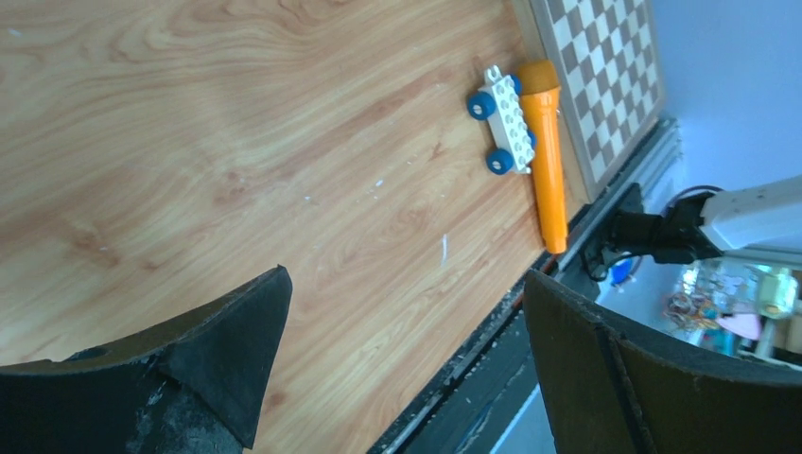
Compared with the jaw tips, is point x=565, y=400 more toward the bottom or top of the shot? bottom
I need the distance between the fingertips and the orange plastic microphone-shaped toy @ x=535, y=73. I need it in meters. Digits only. 0.363
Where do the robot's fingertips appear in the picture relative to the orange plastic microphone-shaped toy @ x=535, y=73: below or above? below
